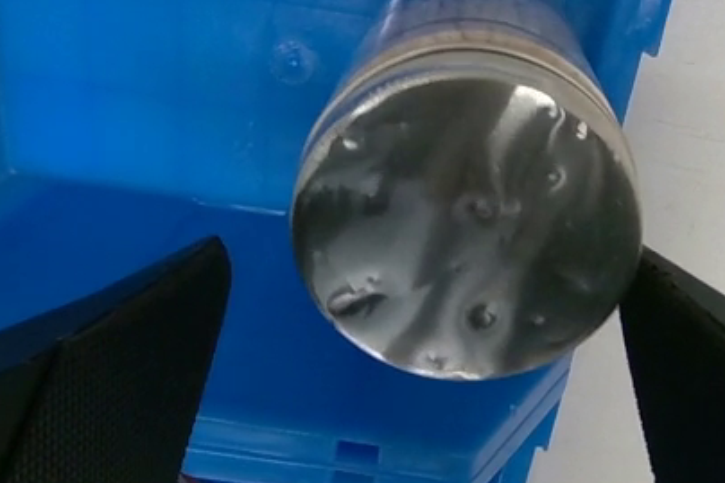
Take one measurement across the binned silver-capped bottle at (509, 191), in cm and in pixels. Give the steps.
Physical span ≈ 5.7 cm
Edges: (337, 90), (636, 267)
Apparent span = √((636 − 337)² + (267 − 90)²) = 347 px
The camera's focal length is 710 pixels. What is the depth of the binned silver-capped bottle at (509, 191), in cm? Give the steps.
Distance = focal length × physical span / apparent span = 710 × 5.7 / 347 = 11.7 cm
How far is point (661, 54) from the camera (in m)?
0.252
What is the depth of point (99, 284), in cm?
22.7
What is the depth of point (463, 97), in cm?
10.4
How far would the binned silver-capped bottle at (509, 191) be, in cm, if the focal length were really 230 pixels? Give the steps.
Distance = focal length × physical span / apparent span = 230 × 5.7 / 347 = 3.8 cm
